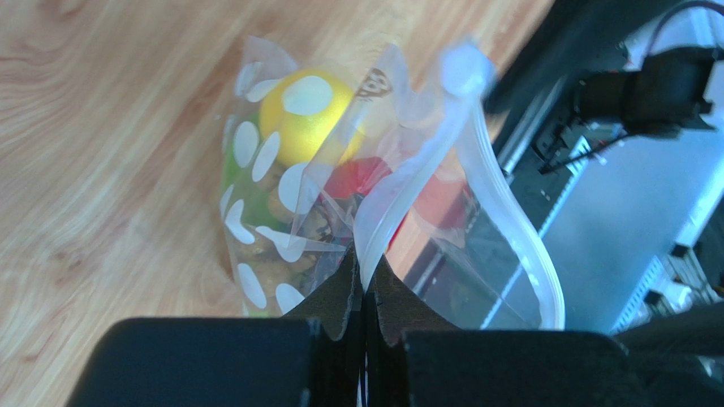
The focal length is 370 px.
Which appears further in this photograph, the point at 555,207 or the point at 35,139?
the point at 555,207

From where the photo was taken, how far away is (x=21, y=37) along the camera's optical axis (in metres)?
0.221

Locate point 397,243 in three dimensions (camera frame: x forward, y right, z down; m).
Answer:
(0.395, 0.032, 0.039)

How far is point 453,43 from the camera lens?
370 millimetres

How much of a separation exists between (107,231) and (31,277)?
0.054m

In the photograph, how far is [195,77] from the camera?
269 mm

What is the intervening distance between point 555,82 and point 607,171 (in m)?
0.536

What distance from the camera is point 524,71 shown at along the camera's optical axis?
0.104 meters

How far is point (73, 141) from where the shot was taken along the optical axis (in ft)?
0.799

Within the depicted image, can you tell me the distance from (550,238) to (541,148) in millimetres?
139

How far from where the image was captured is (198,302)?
12.15 inches

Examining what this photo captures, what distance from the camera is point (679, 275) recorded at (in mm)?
763

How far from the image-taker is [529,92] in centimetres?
10.9

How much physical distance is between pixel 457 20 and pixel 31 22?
336mm

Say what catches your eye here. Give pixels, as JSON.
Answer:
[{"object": "zipper", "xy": [524, 239]}, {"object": "red pepper", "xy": [357, 178]}, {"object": "yellow lemon", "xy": [302, 119]}]

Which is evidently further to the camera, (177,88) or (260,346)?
(177,88)

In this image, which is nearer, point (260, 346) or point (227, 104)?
point (260, 346)

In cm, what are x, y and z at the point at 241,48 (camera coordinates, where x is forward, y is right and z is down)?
(27.9, -9.6, -12.1)
